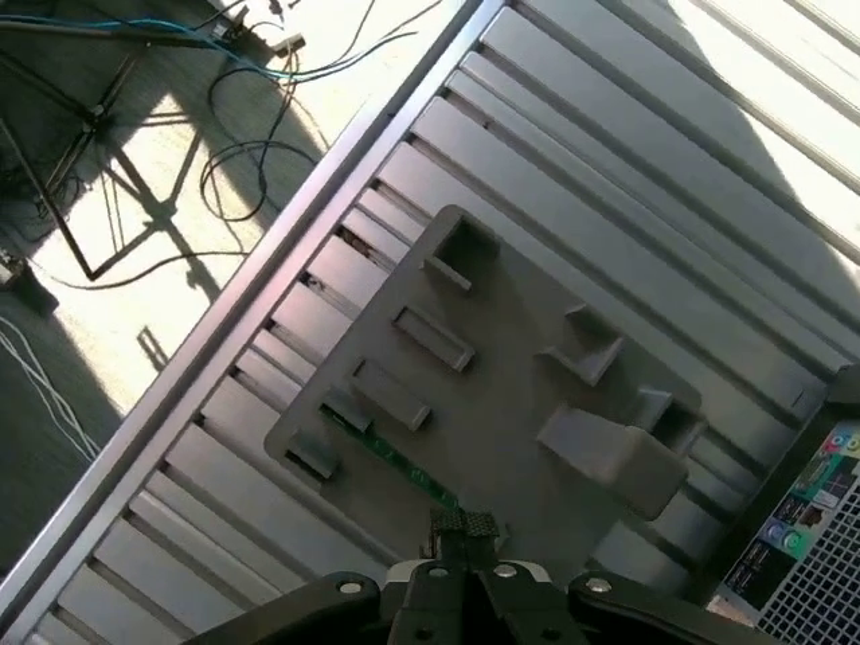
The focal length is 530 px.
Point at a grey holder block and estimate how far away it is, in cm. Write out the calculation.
Location: (616, 456)
Opposite edges: (594, 480), (633, 427)
Span in pixels = sqrt((633 - 594)**2 + (480 - 427)**2) = 66 px
Actual span ~ 2.7 cm
Depth = focal length * actual span / span in pixels = 530 * 2.7 / 66 = 21.7 cm
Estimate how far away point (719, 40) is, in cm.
36.4
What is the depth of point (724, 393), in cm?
35.8
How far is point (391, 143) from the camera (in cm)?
36.2
